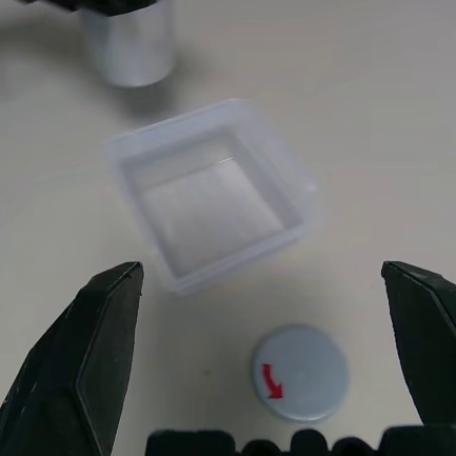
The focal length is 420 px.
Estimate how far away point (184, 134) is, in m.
0.286
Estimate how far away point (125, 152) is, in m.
0.275
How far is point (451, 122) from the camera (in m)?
0.333
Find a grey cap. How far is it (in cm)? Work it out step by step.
Position in the image: (300, 368)
Edges: (253, 374), (348, 374)
Size in pixels = 348 - 253 = 95 px
Physical size ≈ 4.9 cm
Depth = focal length * physical size / size in pixels = 420 * 4.9 / 95 = 21.7 cm
